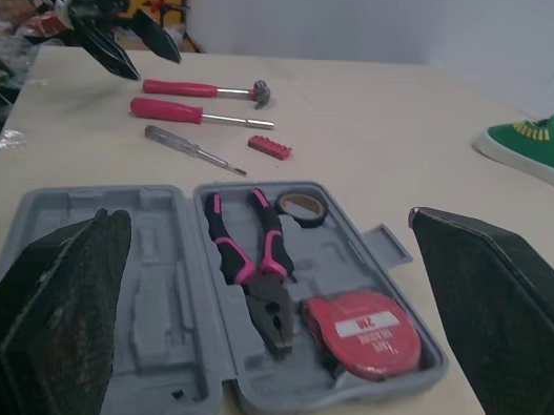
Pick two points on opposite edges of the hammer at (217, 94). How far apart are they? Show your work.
Physical span ≈ 15.4 cm
Edge pixels: (159, 94), (270, 94)
Span in the image = 270 - 159 = 111 px
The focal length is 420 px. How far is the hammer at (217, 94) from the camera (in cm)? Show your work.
Depth = focal length · physical span / span in the image = 420 · 15.4 / 111 = 58.3 cm
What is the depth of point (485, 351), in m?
0.071
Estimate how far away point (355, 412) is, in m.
0.216
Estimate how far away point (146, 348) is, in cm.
22.4
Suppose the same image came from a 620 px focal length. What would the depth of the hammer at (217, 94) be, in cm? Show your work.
Depth = focal length · physical span / span in the image = 620 · 15.4 / 111 = 86.0 cm
